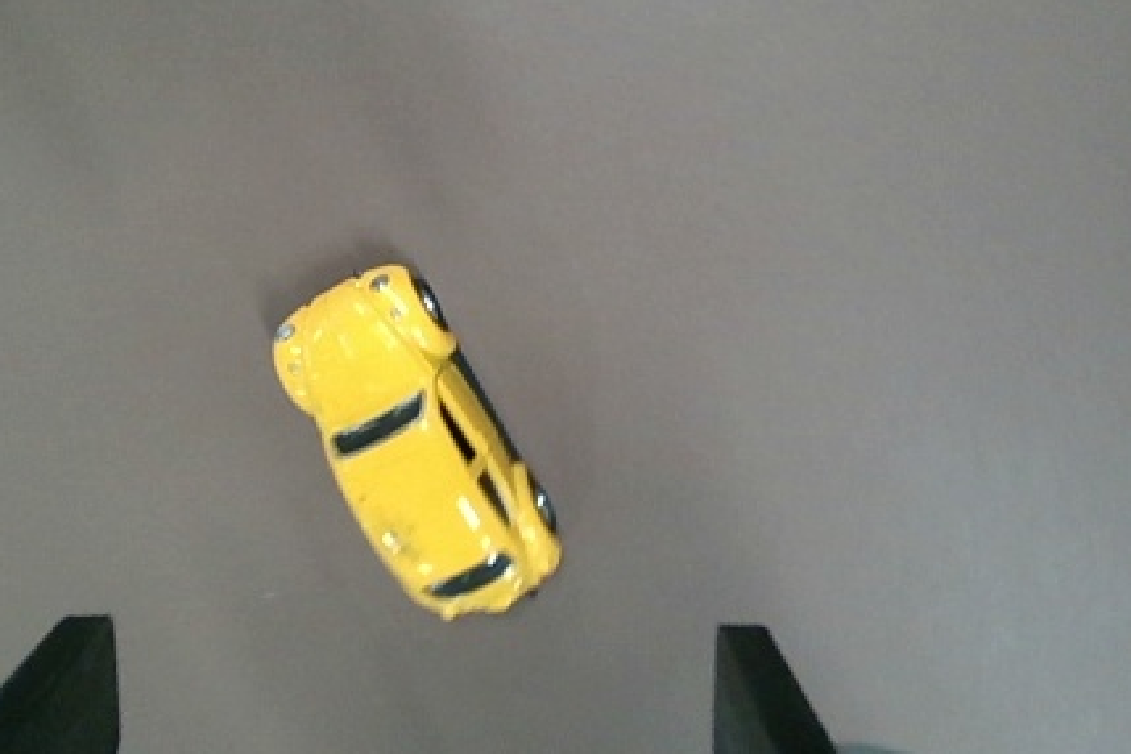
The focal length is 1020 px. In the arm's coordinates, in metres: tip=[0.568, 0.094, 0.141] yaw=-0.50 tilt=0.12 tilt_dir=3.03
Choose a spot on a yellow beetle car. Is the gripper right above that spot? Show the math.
Yellow beetle car: at (436, 481)
Spot straight below the gripper: (500, 403)
Error right in the picture ≈ -0.014 m
Error up in the picture ≈ -0.013 m
Picture right, in the arm's axes = (cos(yaw), sin(yaw)) = (cos(-0.50), sin(-0.50)) = (0.878, -0.479)
Picture up, in the arm's axes = (-sin(yaw), cos(yaw)) = (0.479, 0.878)
Move = error right · picture right + error up · picture up = -0.014 · (0.878, -0.479) + (-0.013) · (0.479, 0.878) = (-0.019, -0.005) m
Goal = tip + move = (0.568, 0.094) + (-0.019, -0.005) = (0.549, 0.089) m
Length of the move = √((-0.019)² + (-0.005)²) = 0.01965 m
Lined up (within 0.02 m)? 0.01965 < 0.02, so yes
